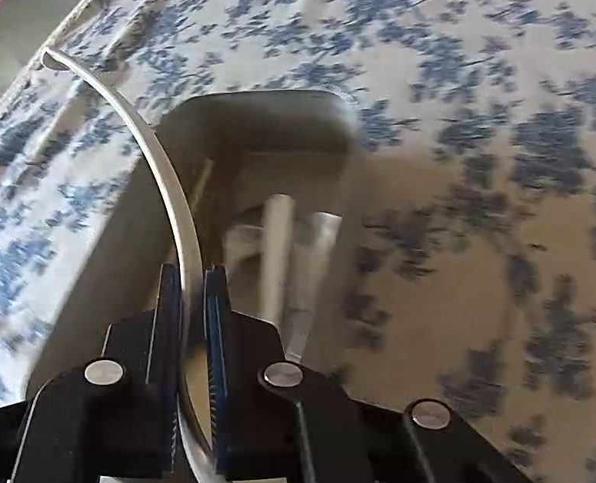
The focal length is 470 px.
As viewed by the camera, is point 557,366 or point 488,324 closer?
point 557,366

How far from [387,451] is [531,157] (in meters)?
0.220

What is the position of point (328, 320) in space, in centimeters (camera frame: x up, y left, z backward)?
(-3.9, -1.6, -23.4)

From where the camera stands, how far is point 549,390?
18.5 centimetres

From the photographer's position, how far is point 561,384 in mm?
185

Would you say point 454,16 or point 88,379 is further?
point 454,16

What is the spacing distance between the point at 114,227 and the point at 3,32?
2.099 ft

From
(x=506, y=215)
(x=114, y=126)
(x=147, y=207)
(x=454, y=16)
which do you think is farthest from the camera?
(x=114, y=126)

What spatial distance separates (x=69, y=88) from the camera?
1.416 feet

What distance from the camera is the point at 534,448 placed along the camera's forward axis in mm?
174

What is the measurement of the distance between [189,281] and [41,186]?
305 millimetres

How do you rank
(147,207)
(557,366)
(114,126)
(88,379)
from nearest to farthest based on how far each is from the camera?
(88,379) → (557,366) → (147,207) → (114,126)

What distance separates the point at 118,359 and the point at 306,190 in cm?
20.2

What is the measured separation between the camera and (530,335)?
0.201m

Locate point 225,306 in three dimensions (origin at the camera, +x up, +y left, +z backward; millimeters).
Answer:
(-15, 16, -105)

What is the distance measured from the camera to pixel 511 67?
282mm

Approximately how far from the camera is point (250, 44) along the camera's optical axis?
0.367 m

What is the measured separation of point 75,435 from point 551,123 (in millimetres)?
284

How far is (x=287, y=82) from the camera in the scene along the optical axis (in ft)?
1.095

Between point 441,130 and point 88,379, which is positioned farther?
point 441,130

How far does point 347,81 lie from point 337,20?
8.0 cm

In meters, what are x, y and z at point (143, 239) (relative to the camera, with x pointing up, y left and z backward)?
(0.000, 0.087, -0.260)

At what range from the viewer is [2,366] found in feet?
0.865
